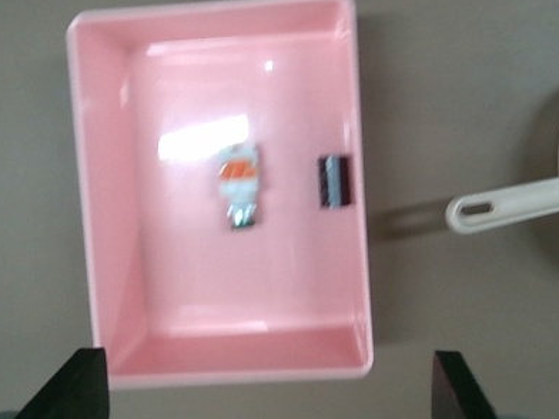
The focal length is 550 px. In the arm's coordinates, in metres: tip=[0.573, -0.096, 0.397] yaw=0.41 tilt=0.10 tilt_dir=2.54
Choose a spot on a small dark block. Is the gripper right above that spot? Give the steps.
Small dark block: pixel (335, 181)
Where the gripper would land: (316, 233)
Gap right in the image: about 0.020 m
Gap up in the image: about 0.052 m
Image right, in the arm's axes = (cos(yaw), sin(yaw)) = (cos(0.41), sin(0.41)) = (0.917, 0.399)
Image up, in the arm's axes = (-sin(yaw), cos(yaw)) = (-0.399, 0.917)
Move = gap right * image right + gap up * image up = 0.020 * (0.917, 0.399) + 0.052 * (-0.399, 0.917) = (-0.002, 0.056) m
Goal = tip + move = (0.573, -0.096) + (-0.002, 0.056) = (0.571, -0.040) m
Length of the move = sqrt((-0.002)^2 + 0.056^2) = 0.056 m
Lined up (within 0.02 m)? 0.056 >= 0.02, so no
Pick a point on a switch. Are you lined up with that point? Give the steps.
Switch: pixel (240, 188)
Where the gripper would land: (316, 233)
Gap right in the image: about -0.076 m
Gap up in the image: about 0.046 m
Image right, in the arm's axes = (cos(yaw), sin(yaw)) = (cos(0.41), sin(0.41)) = (0.917, 0.399)
Image up, in the arm's axes = (-sin(yaw), cos(yaw)) = (-0.399, 0.917)
Move = gap right * image right + gap up * image up = -0.076 * (0.917, 0.399) + 0.046 * (-0.399, 0.917) = (-0.088, 0.012) m
Goal = tip + move = (0.573, -0.096) + (-0.088, 0.012) = (0.485, -0.084) m
Length of the move = sqrt((-0.088)^2 + 0.012^2) = 0.089 m
Lined up (within 0.02 m)? 0.089 >= 0.02, so no
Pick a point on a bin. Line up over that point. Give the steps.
Bin: pixel (116, 254)
Where the gripper would land: (316, 233)
Gap right in the image: about -0.186 m
Gap up in the image: about -0.012 m
Image right, in the arm's axes = (cos(yaw), sin(yaw)) = (cos(0.41), sin(0.41)) = (0.917, 0.399)
Image up, in the arm's axes = (-sin(yaw), cos(yaw)) = (-0.399, 0.917)
Move = gap right * image right + gap up * image up = -0.186 * (0.917, 0.399) + (-0.012) * (-0.399, 0.917) = (-0.166, -0.085) m
Goal = tip + move = (0.573, -0.096) + (-0.166, -0.085) = (0.407, -0.181) m
Length of the move = sqrt((-0.166)^2 + (-0.085)^2) = 0.186 m
Lined up to begin with (within 0.02 m)? 0.186 >= 0.02, so no
